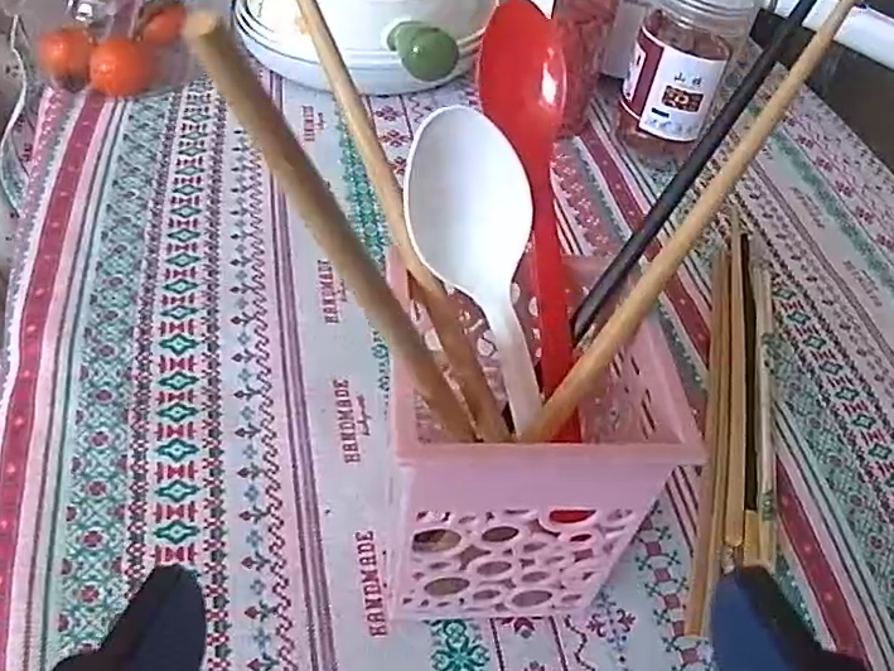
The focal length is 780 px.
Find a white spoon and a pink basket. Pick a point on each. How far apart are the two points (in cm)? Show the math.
White spoon: at (464, 177), depth ≈ 20.5 cm
Pink basket: at (499, 530), depth ≈ 21.3 cm
Gap in the image plane ≈ 9.7 cm
Depth gap = 21.3 − 20.5 = 0.8 cm
Total distance = √(gap in the image plane² + depth gap²) = √(9.7² + 0.8²) = 9.7 cm
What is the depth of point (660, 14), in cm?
39.8
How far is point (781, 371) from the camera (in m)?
0.356
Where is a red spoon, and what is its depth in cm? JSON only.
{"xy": [521, 63], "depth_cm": 20.5}
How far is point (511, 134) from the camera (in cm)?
21.2
